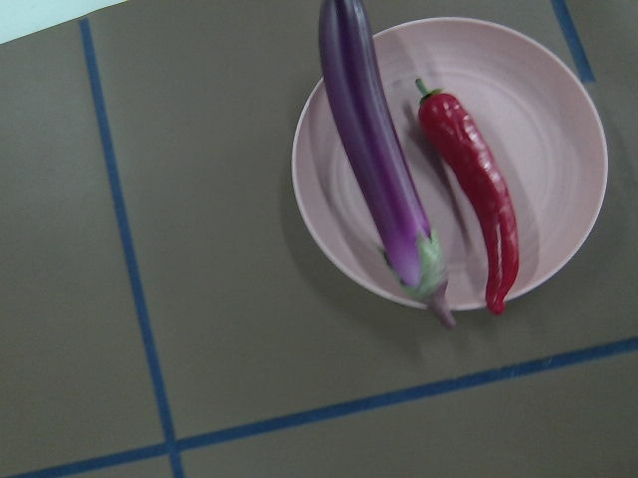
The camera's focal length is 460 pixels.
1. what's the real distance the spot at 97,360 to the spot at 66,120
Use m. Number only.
0.220
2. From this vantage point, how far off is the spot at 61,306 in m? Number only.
0.407
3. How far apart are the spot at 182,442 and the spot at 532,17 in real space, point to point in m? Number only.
0.452
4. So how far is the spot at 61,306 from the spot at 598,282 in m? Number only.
0.442
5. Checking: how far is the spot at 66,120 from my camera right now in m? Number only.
0.426
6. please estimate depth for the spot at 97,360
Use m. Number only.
0.397
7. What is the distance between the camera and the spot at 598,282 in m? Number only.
0.349
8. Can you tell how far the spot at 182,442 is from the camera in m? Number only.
0.380
